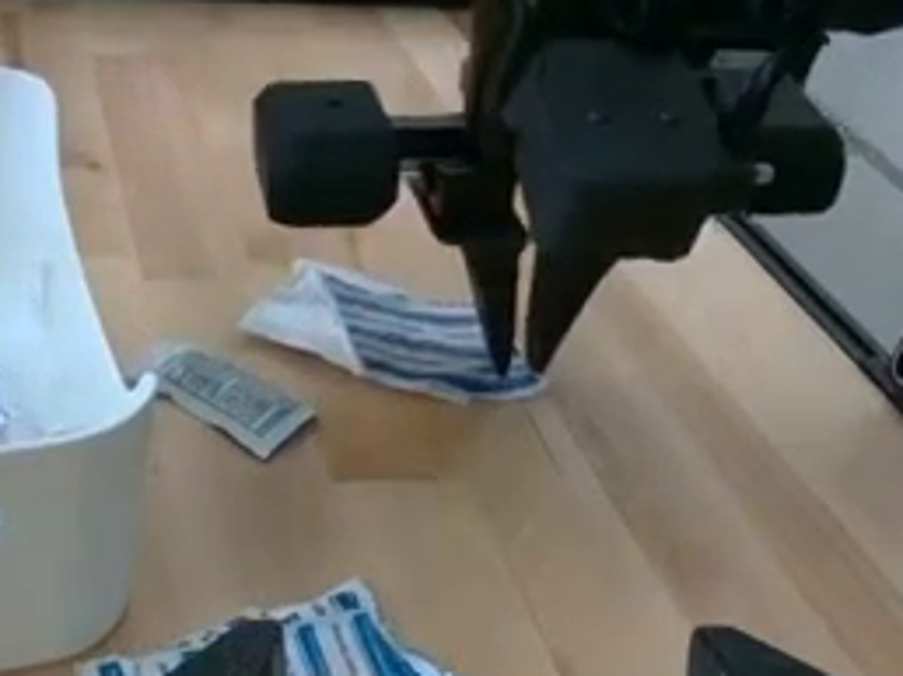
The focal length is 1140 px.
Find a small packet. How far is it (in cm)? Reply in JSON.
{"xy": [215, 390], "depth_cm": 38.6}
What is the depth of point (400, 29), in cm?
67.9
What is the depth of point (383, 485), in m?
0.37
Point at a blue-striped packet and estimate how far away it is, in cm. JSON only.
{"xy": [400, 338], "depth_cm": 42.6}
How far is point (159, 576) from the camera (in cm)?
32.3
